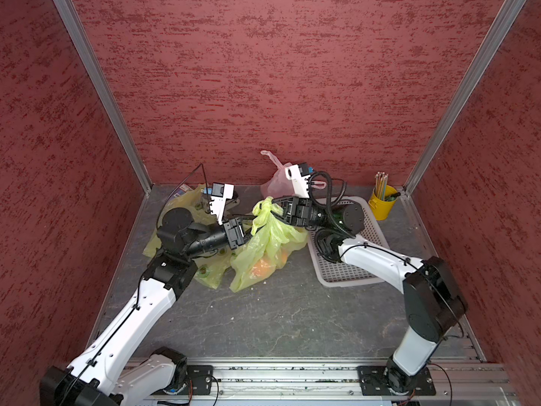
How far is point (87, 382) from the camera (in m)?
0.390
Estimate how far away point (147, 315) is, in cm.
47.4
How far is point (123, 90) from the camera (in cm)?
93.1
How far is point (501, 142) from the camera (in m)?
0.788
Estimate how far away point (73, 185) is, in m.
0.793
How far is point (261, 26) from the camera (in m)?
0.774
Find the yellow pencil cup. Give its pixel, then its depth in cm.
(383, 209), 107.1 cm
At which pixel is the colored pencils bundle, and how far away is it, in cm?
(381, 178), 102.4 cm
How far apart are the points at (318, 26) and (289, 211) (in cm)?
55.2
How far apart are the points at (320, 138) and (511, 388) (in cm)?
95.0
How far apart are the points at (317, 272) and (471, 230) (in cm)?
52.9
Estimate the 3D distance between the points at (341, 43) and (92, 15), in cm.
71.0
